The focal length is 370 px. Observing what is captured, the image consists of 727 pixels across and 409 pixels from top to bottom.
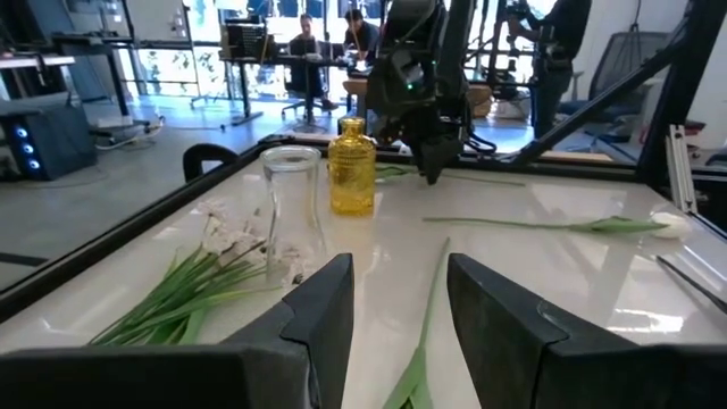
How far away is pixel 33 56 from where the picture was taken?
2332 millimetres

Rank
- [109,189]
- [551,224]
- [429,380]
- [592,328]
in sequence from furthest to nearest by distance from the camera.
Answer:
1. [109,189]
2. [551,224]
3. [429,380]
4. [592,328]

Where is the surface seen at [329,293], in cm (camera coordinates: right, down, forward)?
(-0.8, 1.8, 7.9)

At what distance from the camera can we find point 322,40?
3.462 metres

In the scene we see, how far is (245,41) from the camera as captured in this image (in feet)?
10.845

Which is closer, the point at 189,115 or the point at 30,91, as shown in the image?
the point at 30,91

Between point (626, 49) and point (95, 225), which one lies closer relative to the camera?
point (95, 225)

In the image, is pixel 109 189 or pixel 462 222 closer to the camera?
pixel 462 222

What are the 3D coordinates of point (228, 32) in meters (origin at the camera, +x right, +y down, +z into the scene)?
(-1.229, -1.561, 3.253)

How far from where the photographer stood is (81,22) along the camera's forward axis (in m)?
2.910

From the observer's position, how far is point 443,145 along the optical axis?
53.4 centimetres

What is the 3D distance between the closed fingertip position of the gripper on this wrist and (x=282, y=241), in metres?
0.239

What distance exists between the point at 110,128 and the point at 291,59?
1.664 metres

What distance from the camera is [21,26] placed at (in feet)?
8.603

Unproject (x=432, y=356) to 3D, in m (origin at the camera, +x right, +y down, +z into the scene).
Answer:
(0.051, 0.117, 0.289)

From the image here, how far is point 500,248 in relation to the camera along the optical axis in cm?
43.6

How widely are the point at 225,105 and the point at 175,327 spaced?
4477mm

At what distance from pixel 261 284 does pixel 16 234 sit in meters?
2.220

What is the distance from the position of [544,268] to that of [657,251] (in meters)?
0.156

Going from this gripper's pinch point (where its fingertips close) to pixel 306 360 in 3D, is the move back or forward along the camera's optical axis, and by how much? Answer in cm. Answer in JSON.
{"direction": "back", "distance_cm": 5.3}

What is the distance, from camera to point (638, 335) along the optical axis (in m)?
0.311

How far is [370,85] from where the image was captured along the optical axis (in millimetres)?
491

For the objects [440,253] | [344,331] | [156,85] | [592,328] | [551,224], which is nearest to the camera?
[592,328]

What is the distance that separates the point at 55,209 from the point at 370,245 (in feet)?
7.937

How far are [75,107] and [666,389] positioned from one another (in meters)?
3.375

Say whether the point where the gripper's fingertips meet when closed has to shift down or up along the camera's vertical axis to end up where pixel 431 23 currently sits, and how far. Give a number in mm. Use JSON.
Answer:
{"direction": "up", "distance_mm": 264}

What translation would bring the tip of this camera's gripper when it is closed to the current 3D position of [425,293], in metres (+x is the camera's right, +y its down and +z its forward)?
(0.047, 0.064, 0.250)
